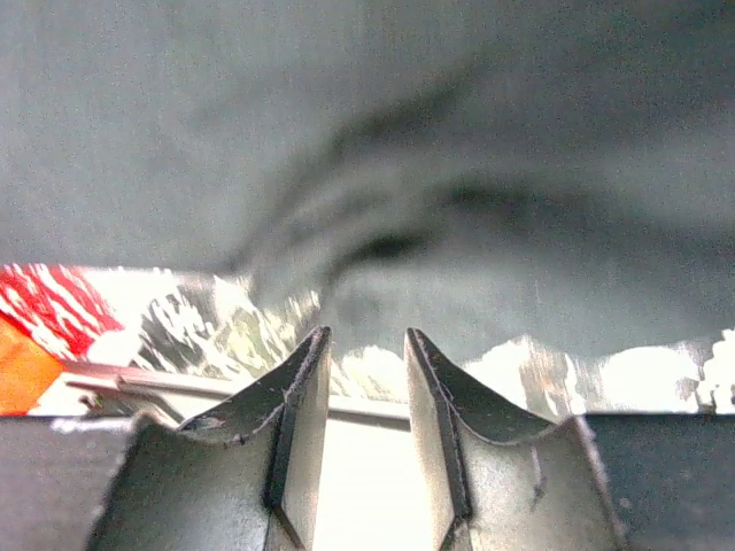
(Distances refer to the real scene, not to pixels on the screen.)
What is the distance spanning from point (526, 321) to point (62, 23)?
0.736 feet

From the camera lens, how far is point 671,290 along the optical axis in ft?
0.526

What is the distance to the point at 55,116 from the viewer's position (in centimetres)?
21.4

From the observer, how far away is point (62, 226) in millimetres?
289

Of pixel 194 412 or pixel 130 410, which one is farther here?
pixel 130 410

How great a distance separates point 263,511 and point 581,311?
0.159m

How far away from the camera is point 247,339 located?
1.002 ft

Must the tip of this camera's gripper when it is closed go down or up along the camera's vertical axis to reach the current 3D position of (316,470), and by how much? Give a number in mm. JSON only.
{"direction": "down", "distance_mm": 29}

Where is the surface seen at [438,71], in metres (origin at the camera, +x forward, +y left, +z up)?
(0.136, -0.020, 0.063)

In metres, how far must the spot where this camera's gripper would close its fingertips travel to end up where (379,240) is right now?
0.059

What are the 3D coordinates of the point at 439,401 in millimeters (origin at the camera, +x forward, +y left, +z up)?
(88, -13, -24)

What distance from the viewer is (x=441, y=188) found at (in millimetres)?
165

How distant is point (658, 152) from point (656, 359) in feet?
0.318

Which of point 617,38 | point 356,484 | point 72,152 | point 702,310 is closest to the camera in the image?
point 617,38

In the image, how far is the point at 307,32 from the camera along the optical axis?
0.466 ft

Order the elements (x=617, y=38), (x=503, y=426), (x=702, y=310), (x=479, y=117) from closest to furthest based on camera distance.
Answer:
1. (x=503, y=426)
2. (x=617, y=38)
3. (x=479, y=117)
4. (x=702, y=310)

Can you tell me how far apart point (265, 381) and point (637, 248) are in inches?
5.18

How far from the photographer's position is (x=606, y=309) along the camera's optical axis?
6.97 inches

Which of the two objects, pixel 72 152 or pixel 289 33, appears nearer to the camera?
pixel 289 33

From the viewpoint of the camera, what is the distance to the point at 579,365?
205 mm

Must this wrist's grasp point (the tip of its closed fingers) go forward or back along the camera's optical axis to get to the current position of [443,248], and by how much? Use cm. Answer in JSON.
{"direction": "forward", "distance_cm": 3.6}

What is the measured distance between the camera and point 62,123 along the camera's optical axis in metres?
0.216

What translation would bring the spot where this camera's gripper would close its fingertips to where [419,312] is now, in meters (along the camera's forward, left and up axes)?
(0.071, -0.025, 0.004)

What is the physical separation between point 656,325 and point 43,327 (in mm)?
526

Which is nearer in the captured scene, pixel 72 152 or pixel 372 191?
pixel 372 191

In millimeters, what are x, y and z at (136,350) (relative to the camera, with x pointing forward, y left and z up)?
(400, 211, -63)
